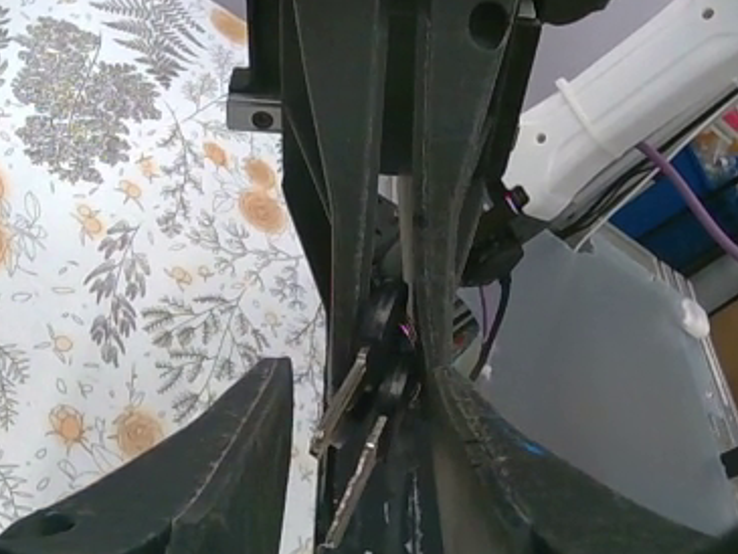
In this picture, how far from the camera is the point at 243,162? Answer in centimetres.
61.1 centimetres.
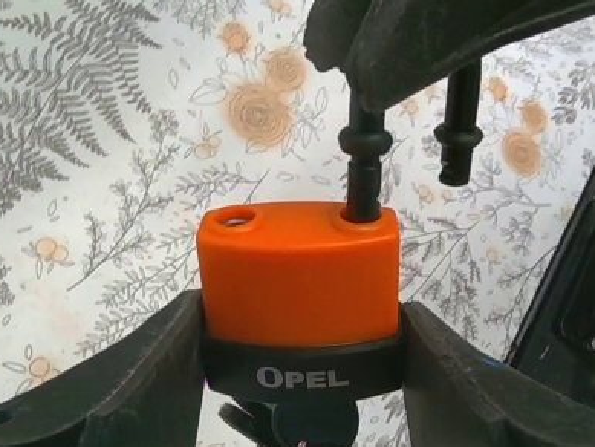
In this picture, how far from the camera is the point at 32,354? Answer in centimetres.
29.6 centimetres.
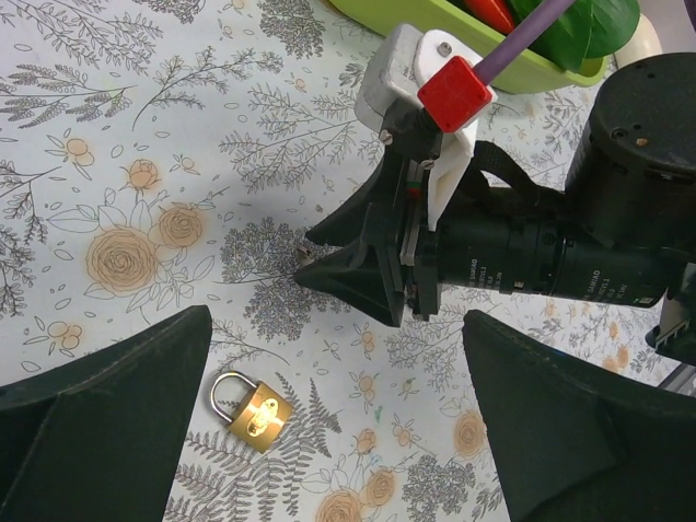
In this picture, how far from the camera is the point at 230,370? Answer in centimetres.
28.2 centimetres.
